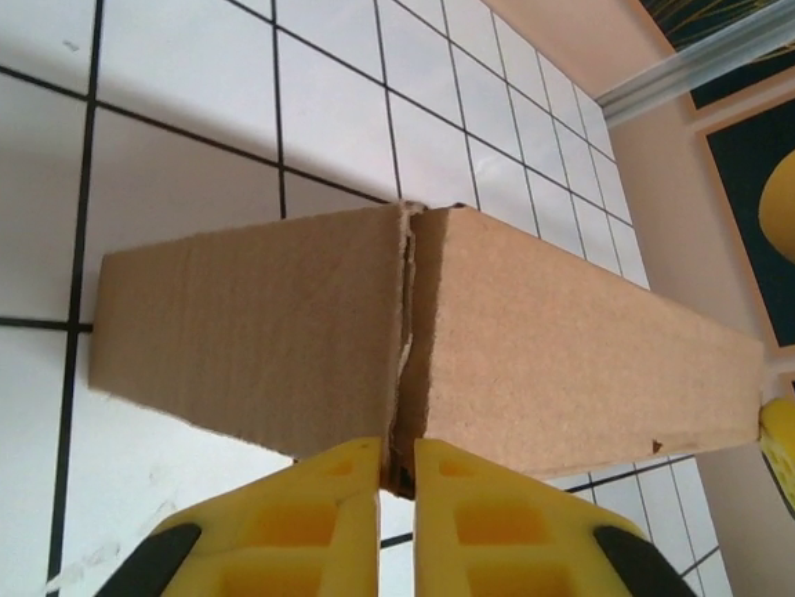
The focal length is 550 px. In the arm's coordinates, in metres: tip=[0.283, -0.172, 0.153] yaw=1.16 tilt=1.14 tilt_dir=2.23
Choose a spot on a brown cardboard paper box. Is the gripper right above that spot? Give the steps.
Brown cardboard paper box: at (398, 324)
Going straight down, the gripper lands at: (77, 499)
Offset right in the image ≈ 0.006 m
Offset up in the image ≈ 0.029 m
Image right, in the arm's axes = (cos(yaw), sin(yaw)) = (cos(1.16), sin(1.16)) = (0.399, 0.917)
Image up, in the arm's axes = (-sin(yaw), cos(yaw)) = (-0.917, 0.399)
Move = offset right × image right + offset up × image up = 0.006 × (0.399, 0.917) + 0.029 × (-0.917, 0.399) = (-0.024, 0.017) m
New position = tip + move = (0.283, -0.172) + (-0.024, 0.017) = (0.259, -0.155) m
Distance to move = √((-0.024)² + 0.017²) = 0.029 m
Lined up (within 0.02 m)? 0.029 ≥ 0.02, so no
